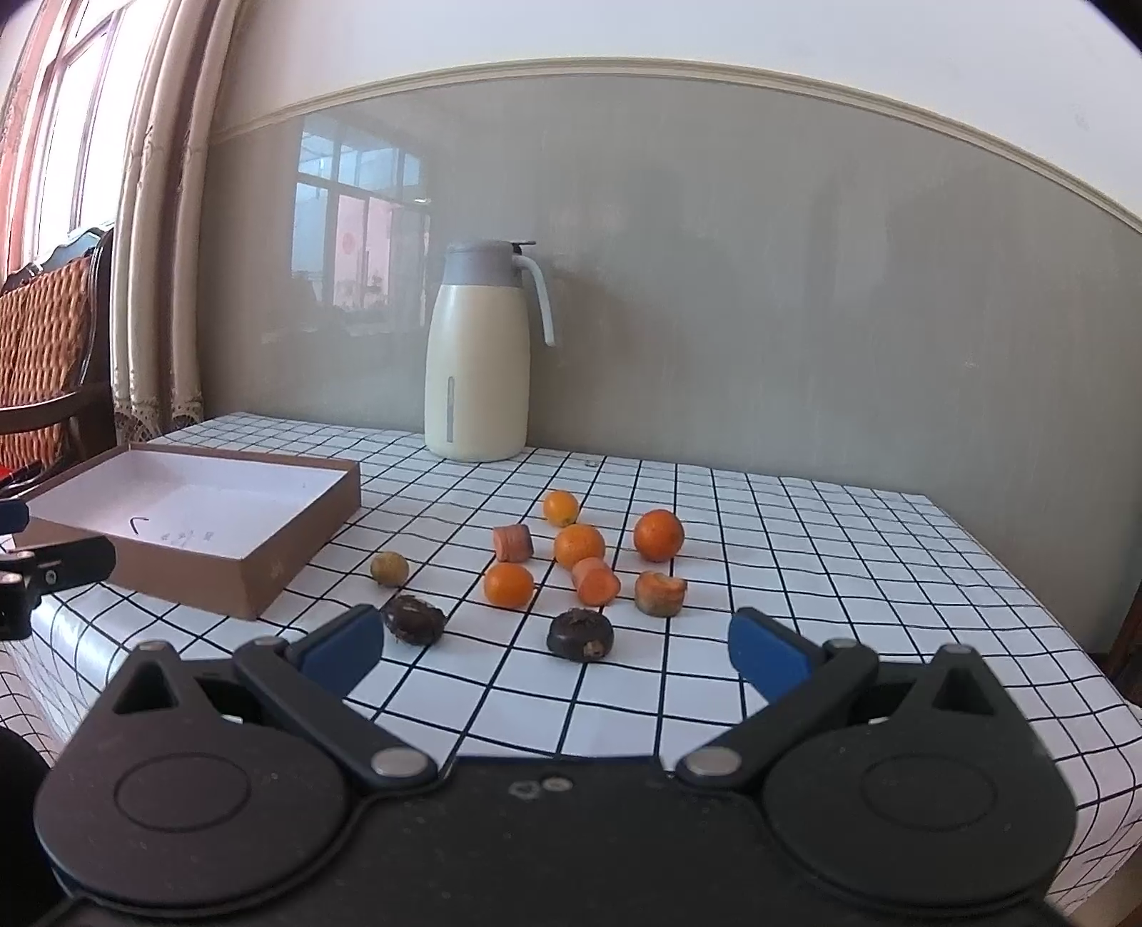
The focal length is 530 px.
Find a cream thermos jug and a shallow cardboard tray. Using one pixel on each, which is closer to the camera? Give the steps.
Cream thermos jug: pixel (477, 371), depth ≈ 61.6 cm
Shallow cardboard tray: pixel (208, 529), depth ≈ 41.1 cm
Comparison: 41.1 < 61.6
Answer: shallow cardboard tray
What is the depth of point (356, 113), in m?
0.653
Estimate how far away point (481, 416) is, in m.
0.633
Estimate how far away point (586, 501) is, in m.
0.561
